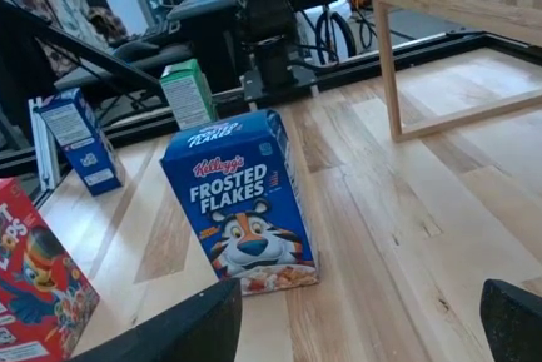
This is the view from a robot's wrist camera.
**Question:** Which side edge of the image is the red box near (5, 283) not close to, left or right?
**Answer:** Right

**Question:** If this photo were rotated 90 degrees clockwise, would the red box near (5, 283) end up nearer the top or bottom?
**Answer:** Top

